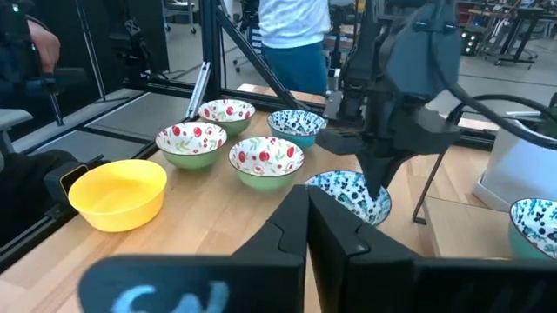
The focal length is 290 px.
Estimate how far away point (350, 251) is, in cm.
6.2
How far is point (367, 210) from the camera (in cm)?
41.1
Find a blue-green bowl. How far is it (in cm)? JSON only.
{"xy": [294, 124], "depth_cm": 63.8}
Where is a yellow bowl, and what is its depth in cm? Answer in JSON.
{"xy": [117, 194], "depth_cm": 42.1}
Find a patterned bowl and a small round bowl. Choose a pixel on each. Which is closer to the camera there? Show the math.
Patterned bowl: pixel (341, 183), depth ≈ 43.0 cm
Small round bowl: pixel (265, 157), depth ≈ 51.8 cm
Comparison: 43.0 < 51.8
Closer: patterned bowl
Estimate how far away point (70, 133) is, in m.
2.412
